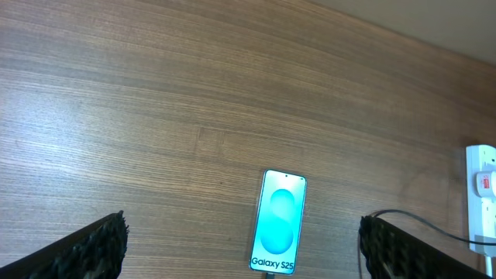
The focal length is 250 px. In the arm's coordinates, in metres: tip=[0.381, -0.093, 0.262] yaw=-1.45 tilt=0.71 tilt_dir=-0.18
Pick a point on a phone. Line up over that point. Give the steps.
Phone: pixel (280, 215)
Going straight down, the gripper lands at: (198, 204)
Offset right in the picture ~ 0.121 m
Offset up in the picture ~ -0.016 m
Picture right, in the arm's axes = (cos(yaw), sin(yaw)) = (cos(-1.45), sin(-1.45)) = (0.121, -0.993)
Picture up, in the arm's axes = (-sin(yaw), cos(yaw)) = (0.993, 0.121)
Move = offset right * picture right + offset up * picture up = 0.121 * (0.121, -0.993) + (-0.016) * (0.993, 0.121) = (-0.001, -0.122) m
Target = tip + move = (0.381, -0.093) + (-0.001, -0.122) = (0.380, -0.215) m
Distance to move = sqrt((-0.001)**2 + (-0.122)**2) = 0.122 m
Lined up before the move (within 0.02 m)? 0.122 >= 0.02, so no
